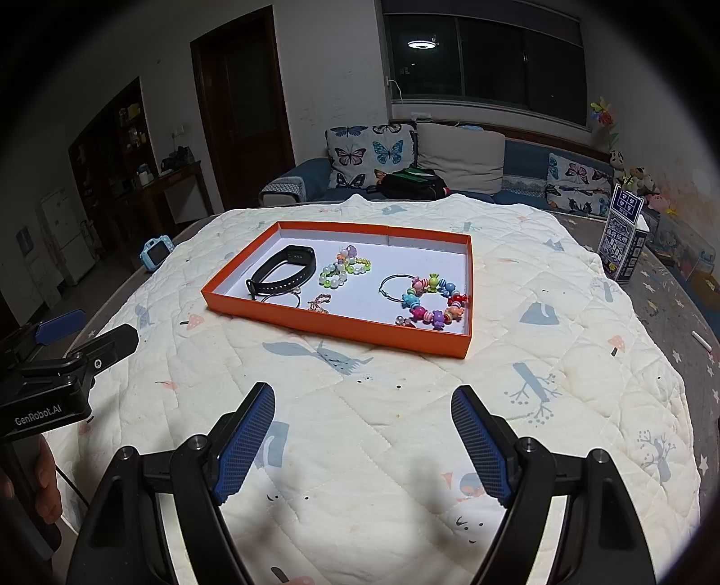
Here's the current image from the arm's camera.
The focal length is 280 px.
1. In this image, which is closer: the orange tray at (x=333, y=324) or pixel (x=219, y=189)?
orange tray at (x=333, y=324)
2. Depth to the small gold charm at (x=318, y=303), please. Give it in cm.
30.4
3. How far is pixel (x=508, y=267) from where the picture was taken? Give it in cm.
32.2
4. Quick check: how far is the orange tray at (x=333, y=324) from pixel (x=256, y=519)? Give it in cm.
17.7
5. I need to know if pixel (x=256, y=519) is closer than 30 cm to the camera.
Yes
6. How far does the camera sit from pixel (x=477, y=406)? Give it in cm.
9.2
7. Find the distance between the small gold charm at (x=318, y=303) and pixel (x=477, y=406). Give it in cm.
23.6
8. distance from camera to pixel (x=315, y=114)? Give it in cm.
173.7
